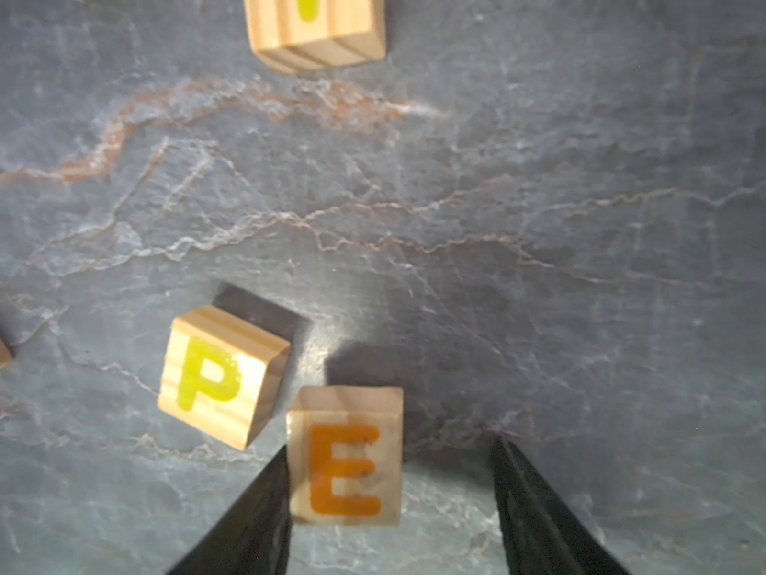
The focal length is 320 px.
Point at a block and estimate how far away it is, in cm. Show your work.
Position in the image: (343, 422)
Edges: (288, 454), (402, 456)
Size in the image = √((402 - 288)² + (456 - 454)²) = 114 px
Real size ≈ 2.9 cm
Distance from the camera = focal length · real size / size in the image = 320 · 2.9 / 114 = 8.1 cm
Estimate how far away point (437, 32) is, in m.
0.078
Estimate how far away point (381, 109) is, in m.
0.083
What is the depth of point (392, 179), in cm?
8.6
